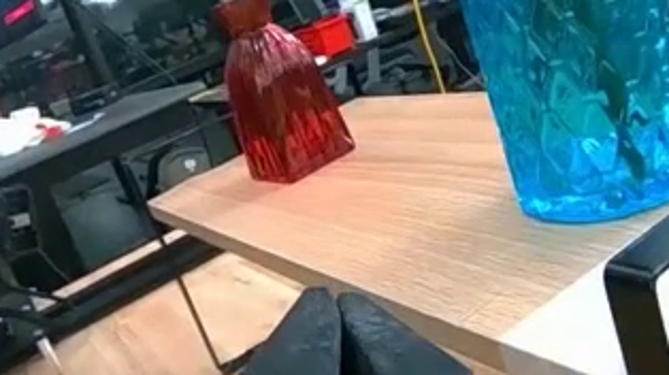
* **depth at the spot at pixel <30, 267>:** 46.0 inches.
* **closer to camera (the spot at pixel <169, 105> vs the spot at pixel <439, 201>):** The spot at pixel <439, 201>.
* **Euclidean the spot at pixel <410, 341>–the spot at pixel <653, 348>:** 3.2 inches.
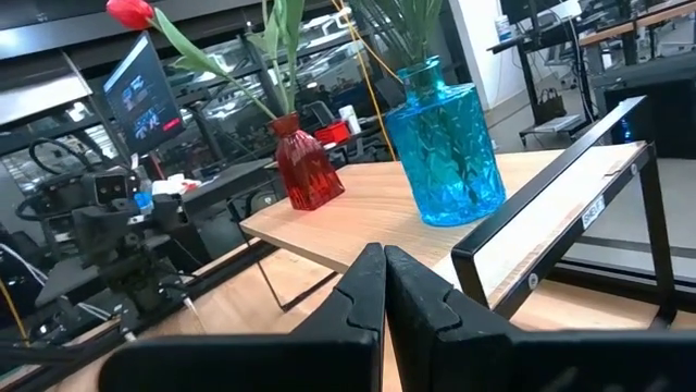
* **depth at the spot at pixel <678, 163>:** 81.4 inches.
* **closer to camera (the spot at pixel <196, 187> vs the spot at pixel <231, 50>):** The spot at pixel <196, 187>.
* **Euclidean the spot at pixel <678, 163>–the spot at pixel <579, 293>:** 95.7 inches.
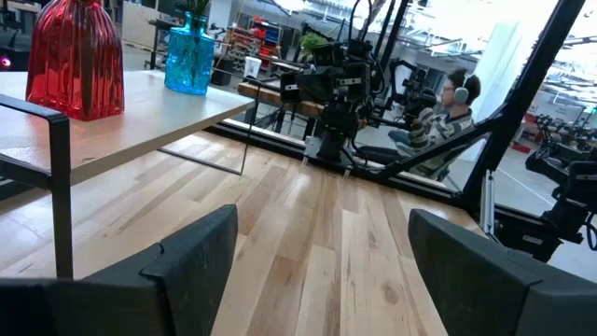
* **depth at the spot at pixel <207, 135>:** 29.7 inches.
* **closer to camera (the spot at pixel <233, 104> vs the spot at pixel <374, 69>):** The spot at pixel <233, 104>.
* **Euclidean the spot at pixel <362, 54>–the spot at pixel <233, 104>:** 12.0 inches.
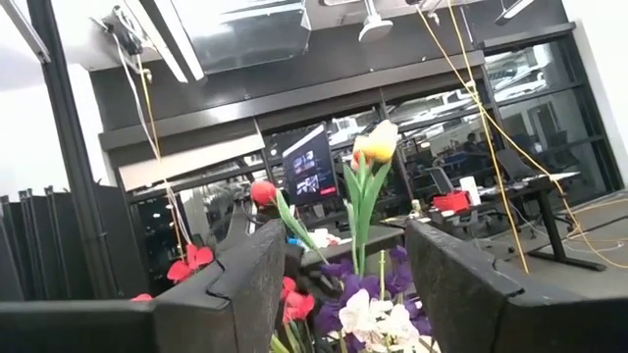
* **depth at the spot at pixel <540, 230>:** 142.3 inches.
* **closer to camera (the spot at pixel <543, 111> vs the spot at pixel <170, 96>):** The spot at pixel <170, 96>.
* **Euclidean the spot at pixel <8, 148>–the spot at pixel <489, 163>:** 198.1 inches.
